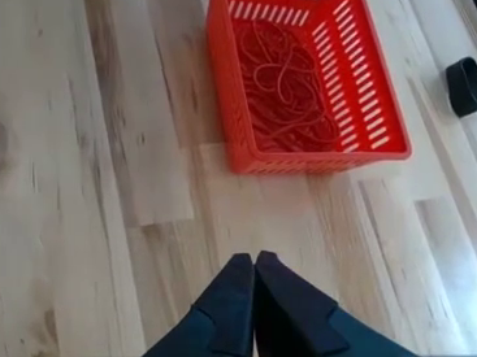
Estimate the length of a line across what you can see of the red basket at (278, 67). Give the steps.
Real size ~ 11.5 cm
Endpoints: (215, 78), (379, 50)
Size in pixels = sqrt((379 - 215)**2 + (78 - 50)**2) = 166 px
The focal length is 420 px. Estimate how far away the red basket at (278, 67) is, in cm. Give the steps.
Depth = focal length * real size / size in pixels = 420 * 11.5 / 166 = 29.1 cm
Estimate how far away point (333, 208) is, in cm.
30.1
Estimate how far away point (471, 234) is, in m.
0.337
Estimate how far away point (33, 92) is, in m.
0.256
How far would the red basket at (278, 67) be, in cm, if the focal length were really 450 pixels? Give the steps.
Depth = focal length * real size / size in pixels = 450 * 11.5 / 166 = 31.2 cm
